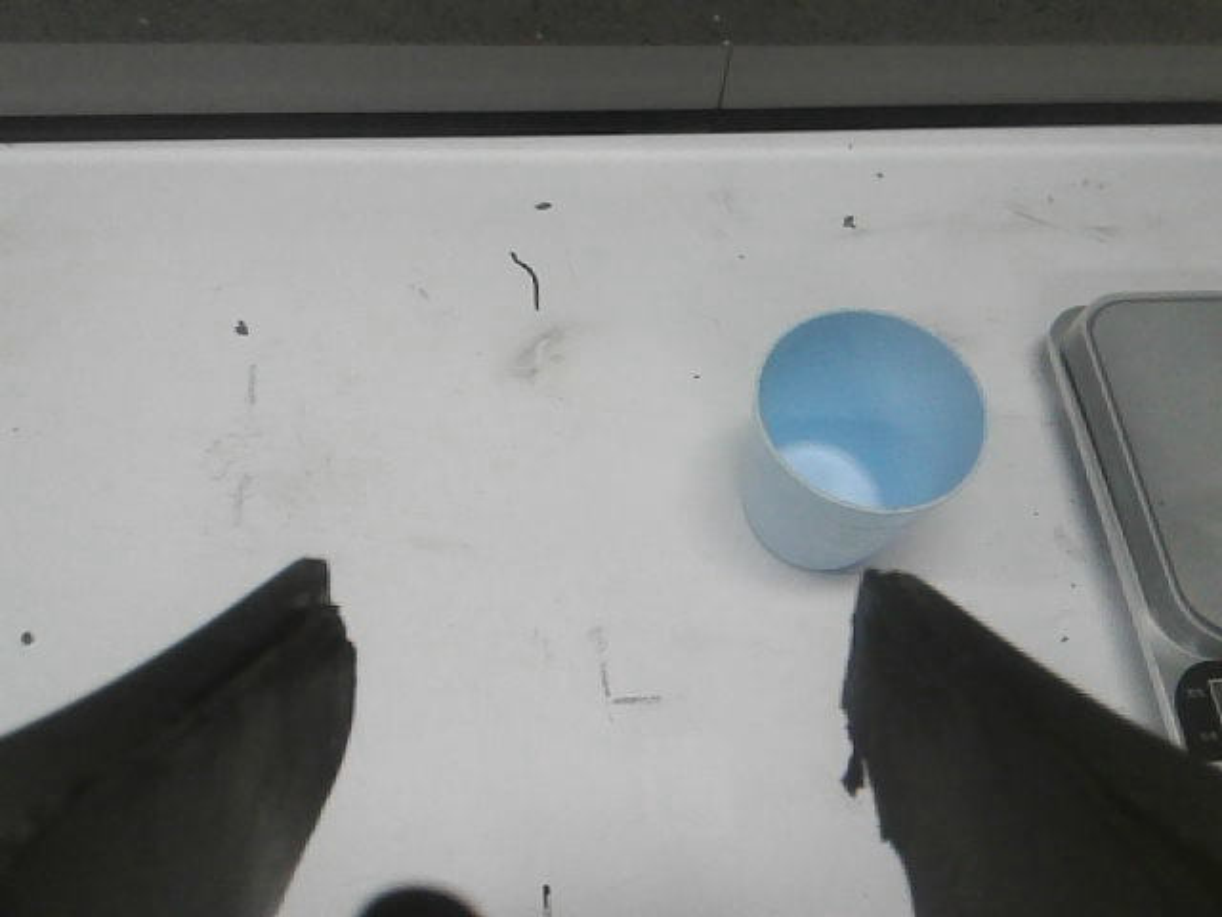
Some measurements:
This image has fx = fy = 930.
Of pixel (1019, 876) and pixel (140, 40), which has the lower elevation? pixel (140, 40)
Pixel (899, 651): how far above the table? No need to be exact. 240 mm
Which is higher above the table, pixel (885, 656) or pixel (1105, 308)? pixel (885, 656)
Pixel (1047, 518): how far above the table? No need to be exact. 0 mm
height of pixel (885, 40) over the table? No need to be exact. 57 mm
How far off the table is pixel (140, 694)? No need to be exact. 257 mm
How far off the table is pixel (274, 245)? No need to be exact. 0 mm
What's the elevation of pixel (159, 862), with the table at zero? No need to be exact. 256 mm
